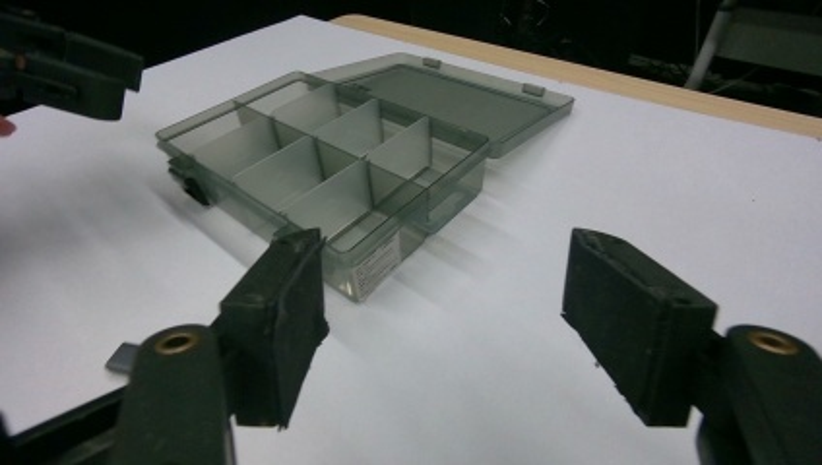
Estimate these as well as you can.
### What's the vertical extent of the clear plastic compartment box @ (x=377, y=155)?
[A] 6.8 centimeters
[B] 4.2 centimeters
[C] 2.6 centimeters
B

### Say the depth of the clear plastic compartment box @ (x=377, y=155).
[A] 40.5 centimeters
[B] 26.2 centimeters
B

